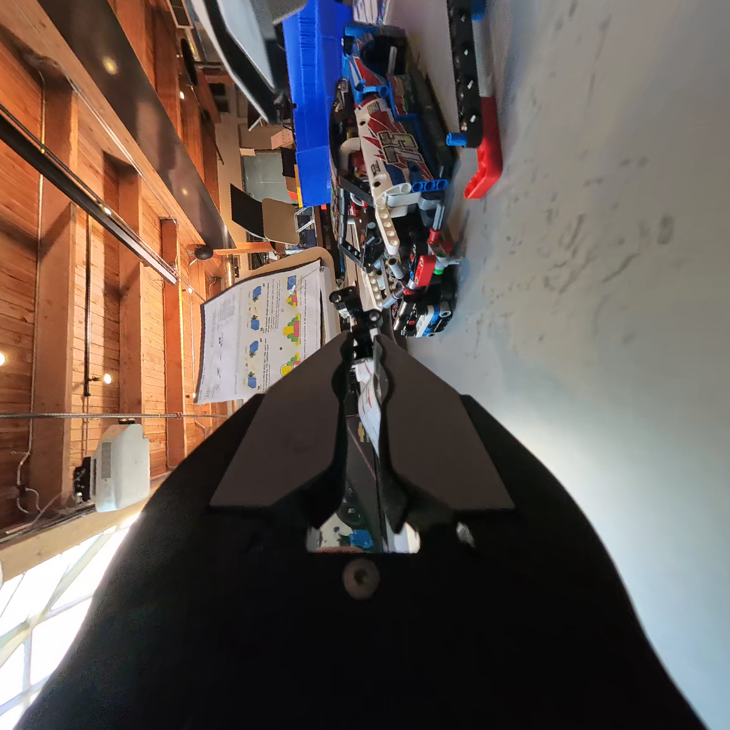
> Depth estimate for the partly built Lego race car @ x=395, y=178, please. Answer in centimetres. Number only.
19.6
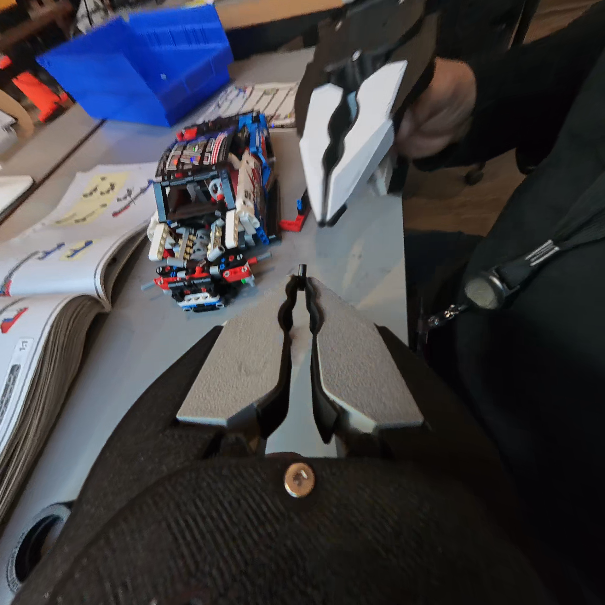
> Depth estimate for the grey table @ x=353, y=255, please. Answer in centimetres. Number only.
24.1
